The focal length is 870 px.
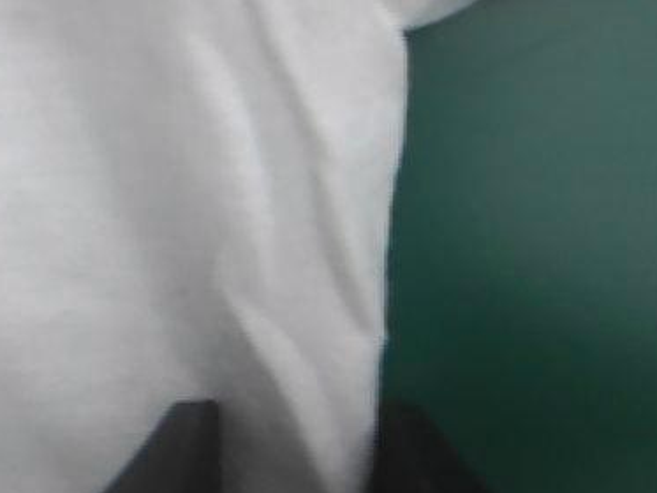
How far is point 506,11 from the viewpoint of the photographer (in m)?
0.111

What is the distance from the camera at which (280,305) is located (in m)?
0.112

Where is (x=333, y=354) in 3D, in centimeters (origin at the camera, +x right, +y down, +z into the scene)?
(0.1, 1.4, 11.3)

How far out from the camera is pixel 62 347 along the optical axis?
0.119 metres

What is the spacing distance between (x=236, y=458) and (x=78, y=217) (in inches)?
1.56

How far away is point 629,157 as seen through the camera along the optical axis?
11.4 centimetres

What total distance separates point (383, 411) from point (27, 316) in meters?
0.050

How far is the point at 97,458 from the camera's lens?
120 millimetres

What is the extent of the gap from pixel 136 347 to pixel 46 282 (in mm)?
15

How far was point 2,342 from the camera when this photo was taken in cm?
12.0

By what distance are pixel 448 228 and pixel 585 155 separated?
20 mm

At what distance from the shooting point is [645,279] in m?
0.117

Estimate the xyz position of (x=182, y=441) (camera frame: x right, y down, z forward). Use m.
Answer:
(-0.018, 0.023, 0.104)

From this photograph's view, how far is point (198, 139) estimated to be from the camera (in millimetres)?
110

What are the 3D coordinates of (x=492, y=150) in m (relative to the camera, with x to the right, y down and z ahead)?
(0.021, -0.013, 0.115)

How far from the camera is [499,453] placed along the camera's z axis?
0.124 m
